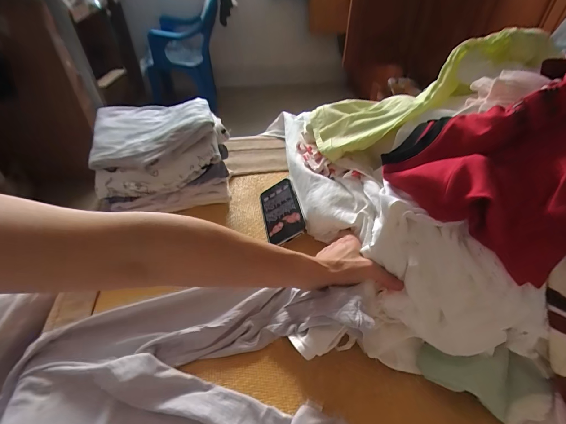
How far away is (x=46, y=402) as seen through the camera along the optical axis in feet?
1.095

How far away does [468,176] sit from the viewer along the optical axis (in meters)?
0.323

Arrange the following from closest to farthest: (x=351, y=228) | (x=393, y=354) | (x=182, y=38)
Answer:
(x=393, y=354) → (x=351, y=228) → (x=182, y=38)

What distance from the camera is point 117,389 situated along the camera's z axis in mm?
333

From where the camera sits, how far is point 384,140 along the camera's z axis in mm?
468

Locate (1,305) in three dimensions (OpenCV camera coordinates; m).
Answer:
(-0.392, 0.130, 0.415)

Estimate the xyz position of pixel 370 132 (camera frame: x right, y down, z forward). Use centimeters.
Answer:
(14.2, -12.8, 48.1)

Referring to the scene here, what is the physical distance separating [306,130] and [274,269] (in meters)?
0.400

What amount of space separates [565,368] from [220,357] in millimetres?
376

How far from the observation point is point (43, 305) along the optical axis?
0.458m

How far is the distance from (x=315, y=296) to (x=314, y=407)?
0.398 feet

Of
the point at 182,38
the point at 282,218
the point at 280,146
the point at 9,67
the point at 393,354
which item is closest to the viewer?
the point at 393,354

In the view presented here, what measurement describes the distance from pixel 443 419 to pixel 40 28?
1333 millimetres

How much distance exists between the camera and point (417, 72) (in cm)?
149.0

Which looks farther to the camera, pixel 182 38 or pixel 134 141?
pixel 182 38

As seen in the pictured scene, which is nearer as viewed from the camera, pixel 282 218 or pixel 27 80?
pixel 282 218

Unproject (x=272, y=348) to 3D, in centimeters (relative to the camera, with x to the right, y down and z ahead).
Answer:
(-1.4, 17.6, 38.5)

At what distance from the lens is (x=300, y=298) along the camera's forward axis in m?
0.394

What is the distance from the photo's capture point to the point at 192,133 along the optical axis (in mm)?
540

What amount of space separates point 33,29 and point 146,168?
0.786 meters

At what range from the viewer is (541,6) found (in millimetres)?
837

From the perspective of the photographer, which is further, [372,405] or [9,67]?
[9,67]

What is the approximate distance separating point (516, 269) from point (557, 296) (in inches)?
2.20
